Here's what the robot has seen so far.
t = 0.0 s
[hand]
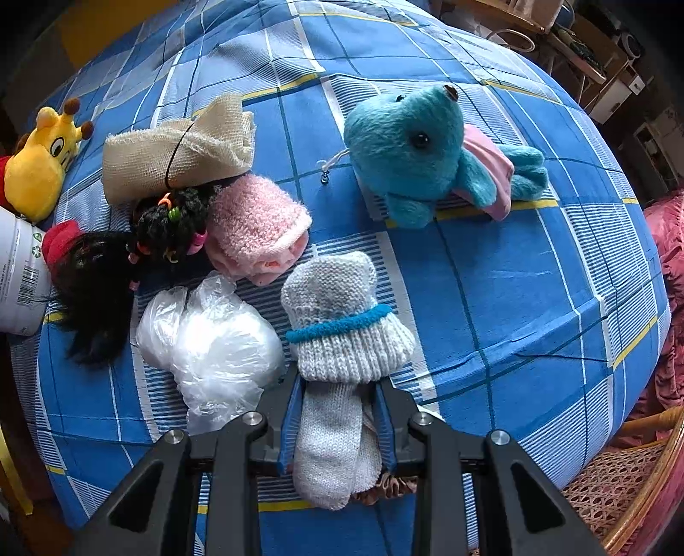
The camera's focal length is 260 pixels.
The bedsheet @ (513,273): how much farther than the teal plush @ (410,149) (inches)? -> 1.4 inches.
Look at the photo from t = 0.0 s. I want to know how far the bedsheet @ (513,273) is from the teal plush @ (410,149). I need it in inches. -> 4.1 inches.
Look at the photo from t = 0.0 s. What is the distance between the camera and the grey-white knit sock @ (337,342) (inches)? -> 3.9 inches.
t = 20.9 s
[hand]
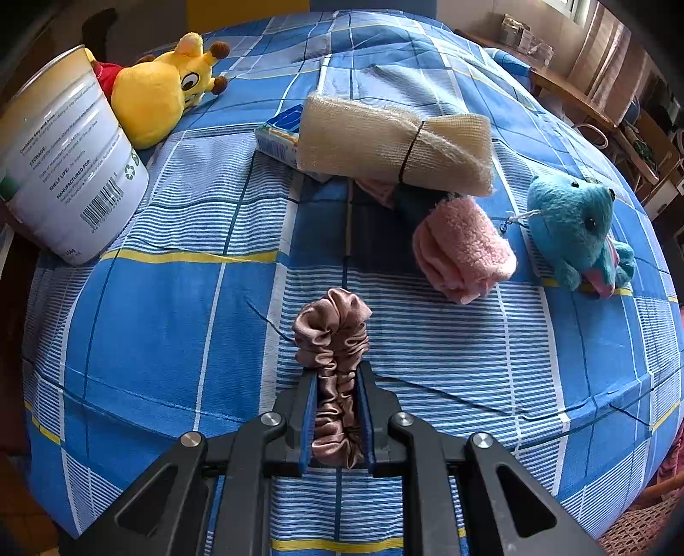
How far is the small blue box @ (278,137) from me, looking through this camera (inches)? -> 6.3 inches.
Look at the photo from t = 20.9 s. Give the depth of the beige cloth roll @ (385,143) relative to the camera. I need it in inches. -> 4.5 inches.
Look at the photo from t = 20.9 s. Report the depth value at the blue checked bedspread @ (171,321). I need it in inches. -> 5.2 inches.
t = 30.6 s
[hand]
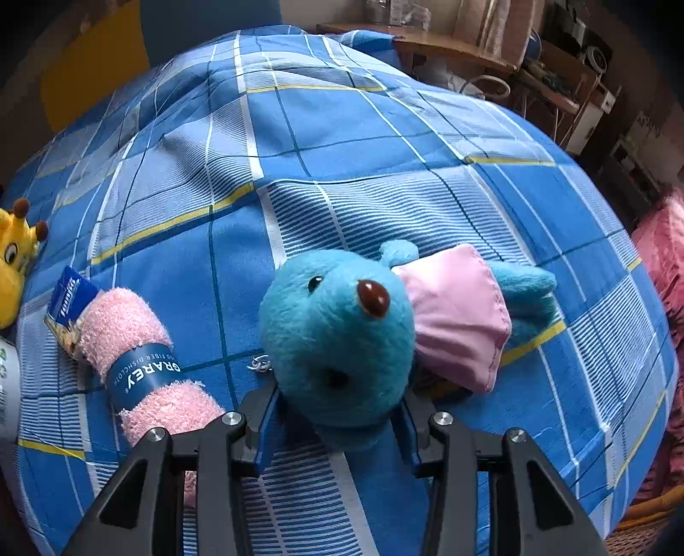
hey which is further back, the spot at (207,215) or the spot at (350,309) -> The spot at (207,215).
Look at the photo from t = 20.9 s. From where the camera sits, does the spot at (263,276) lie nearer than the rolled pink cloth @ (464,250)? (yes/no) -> No.
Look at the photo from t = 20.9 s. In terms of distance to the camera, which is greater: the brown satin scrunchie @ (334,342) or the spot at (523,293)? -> The spot at (523,293).
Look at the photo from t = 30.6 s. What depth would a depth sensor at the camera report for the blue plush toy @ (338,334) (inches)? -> 2.8 inches.
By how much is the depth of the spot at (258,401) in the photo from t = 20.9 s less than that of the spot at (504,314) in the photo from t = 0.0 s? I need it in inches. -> 0.8 inches.
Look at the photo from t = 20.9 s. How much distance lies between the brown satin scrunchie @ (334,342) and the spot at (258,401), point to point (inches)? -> 1.9 inches.
